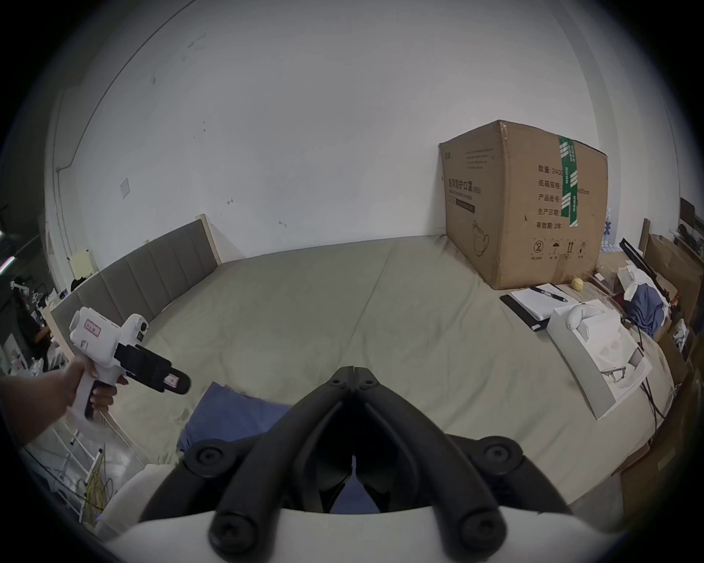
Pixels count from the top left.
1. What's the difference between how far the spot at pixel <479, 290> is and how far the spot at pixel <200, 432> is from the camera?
29.7 centimetres behind.
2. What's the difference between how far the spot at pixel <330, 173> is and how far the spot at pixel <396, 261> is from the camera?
17.5 centimetres behind.
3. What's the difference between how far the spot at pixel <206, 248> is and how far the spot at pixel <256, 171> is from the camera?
16.3 centimetres behind.
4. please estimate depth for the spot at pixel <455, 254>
It's about 81.7 centimetres away.
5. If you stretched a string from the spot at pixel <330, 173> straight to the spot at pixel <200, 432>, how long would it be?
Around 115.1 centimetres.
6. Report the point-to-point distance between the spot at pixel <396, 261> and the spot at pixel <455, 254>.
Approximately 26.8 centimetres.
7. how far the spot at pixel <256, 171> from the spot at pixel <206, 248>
I get 61.8 centimetres.
